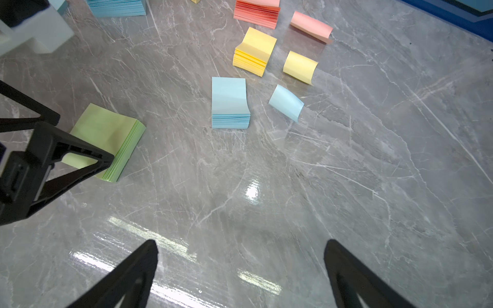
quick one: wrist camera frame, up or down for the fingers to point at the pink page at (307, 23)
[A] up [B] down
A
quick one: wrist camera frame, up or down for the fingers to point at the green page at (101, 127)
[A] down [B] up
B
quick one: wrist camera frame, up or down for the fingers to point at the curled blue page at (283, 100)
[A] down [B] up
B
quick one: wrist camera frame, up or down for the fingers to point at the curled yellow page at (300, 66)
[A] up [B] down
A
